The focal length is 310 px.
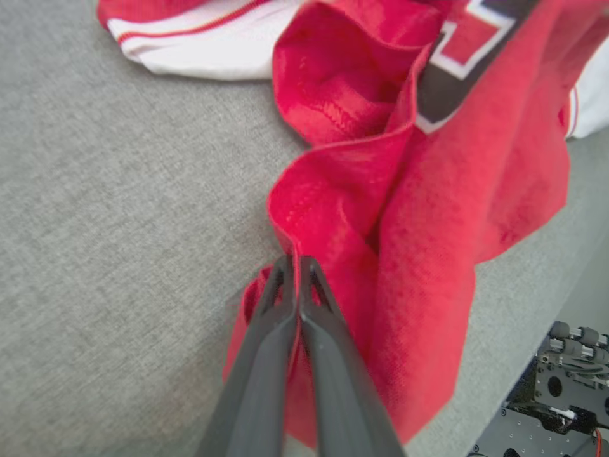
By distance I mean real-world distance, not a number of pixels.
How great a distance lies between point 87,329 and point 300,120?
0.10 meters

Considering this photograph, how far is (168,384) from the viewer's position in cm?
9.9

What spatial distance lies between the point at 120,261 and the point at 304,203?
0.06 m

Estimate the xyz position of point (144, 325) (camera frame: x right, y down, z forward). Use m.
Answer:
(-0.051, 0.031, 0.100)

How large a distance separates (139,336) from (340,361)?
2.74 inches

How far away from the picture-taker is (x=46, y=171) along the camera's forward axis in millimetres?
101

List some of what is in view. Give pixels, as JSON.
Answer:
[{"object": "red garment", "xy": [425, 209]}]

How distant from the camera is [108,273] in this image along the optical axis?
0.10m

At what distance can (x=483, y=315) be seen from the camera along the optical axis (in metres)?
0.14

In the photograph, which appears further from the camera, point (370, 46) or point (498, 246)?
point (498, 246)

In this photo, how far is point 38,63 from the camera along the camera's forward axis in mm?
108

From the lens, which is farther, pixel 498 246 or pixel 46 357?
pixel 498 246

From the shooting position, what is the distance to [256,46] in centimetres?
12.2

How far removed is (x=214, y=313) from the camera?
0.11 m

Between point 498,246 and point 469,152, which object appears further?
point 498,246

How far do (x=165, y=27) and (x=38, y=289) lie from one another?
0.10 meters

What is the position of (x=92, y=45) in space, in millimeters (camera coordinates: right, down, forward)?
(-81, -70, 115)

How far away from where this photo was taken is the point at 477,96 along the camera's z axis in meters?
0.08
